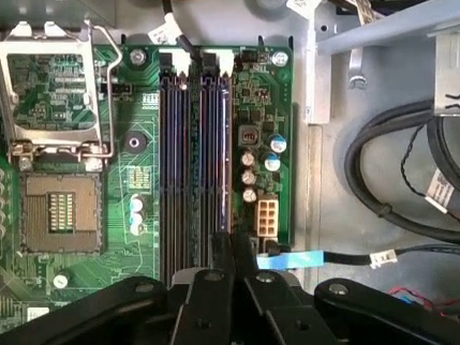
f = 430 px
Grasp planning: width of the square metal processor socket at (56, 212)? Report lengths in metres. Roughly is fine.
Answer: The width across the square metal processor socket at (56, 212) works out to 0.04 m.
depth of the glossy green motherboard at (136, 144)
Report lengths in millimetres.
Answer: The camera is separated from the glossy green motherboard at (136, 144) by 216 mm.
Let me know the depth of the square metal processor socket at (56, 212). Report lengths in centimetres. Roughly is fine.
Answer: From where the picture was taken, the square metal processor socket at (56, 212) is about 22 cm away.
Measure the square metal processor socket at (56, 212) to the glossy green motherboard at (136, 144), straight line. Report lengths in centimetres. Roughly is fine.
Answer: Straight-line distance, the square metal processor socket at (56, 212) to the glossy green motherboard at (136, 144): 5 cm.
